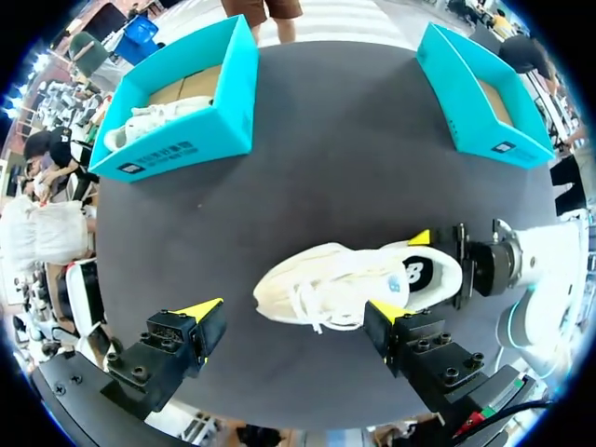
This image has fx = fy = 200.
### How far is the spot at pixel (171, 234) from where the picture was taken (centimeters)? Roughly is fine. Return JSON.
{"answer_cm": 34}

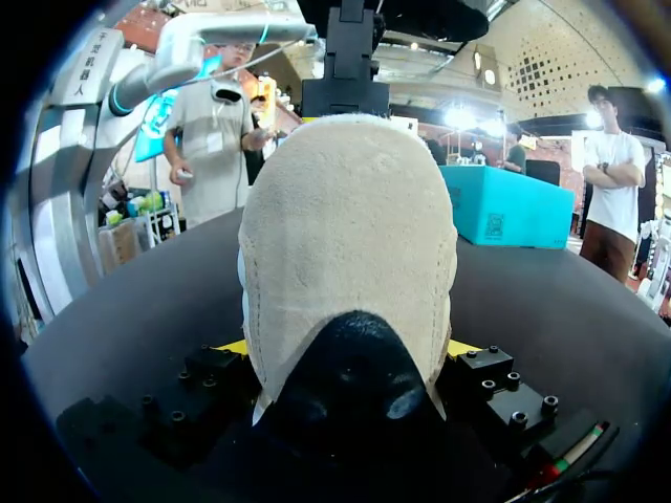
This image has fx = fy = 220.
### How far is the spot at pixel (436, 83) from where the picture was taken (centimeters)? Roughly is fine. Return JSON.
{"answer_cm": 416}

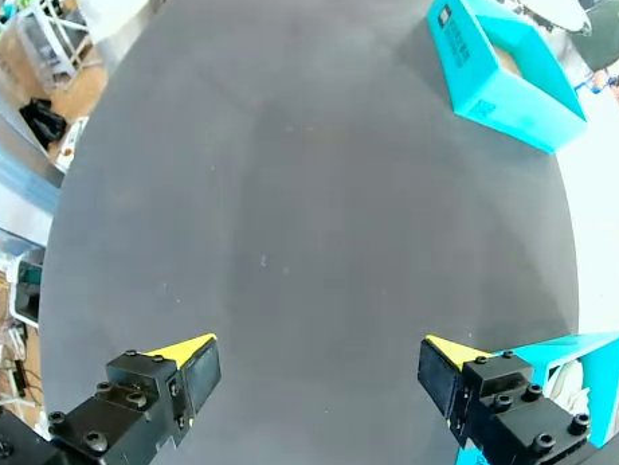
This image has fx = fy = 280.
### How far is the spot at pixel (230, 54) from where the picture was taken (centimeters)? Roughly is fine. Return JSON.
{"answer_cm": 41}

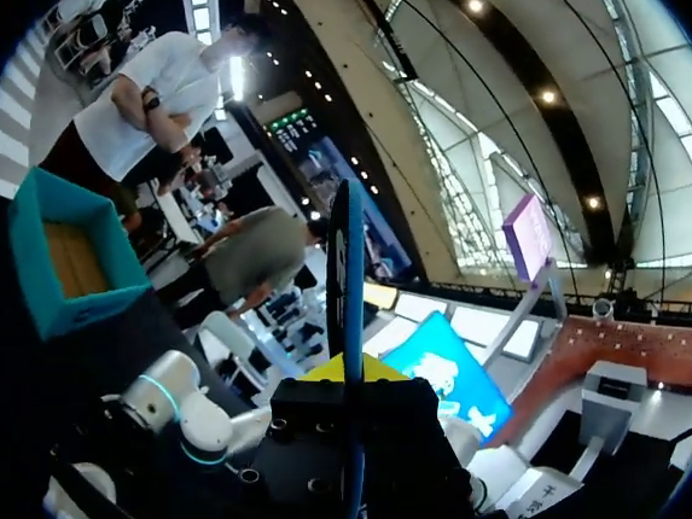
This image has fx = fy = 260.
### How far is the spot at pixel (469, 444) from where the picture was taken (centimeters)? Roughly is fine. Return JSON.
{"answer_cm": 32}

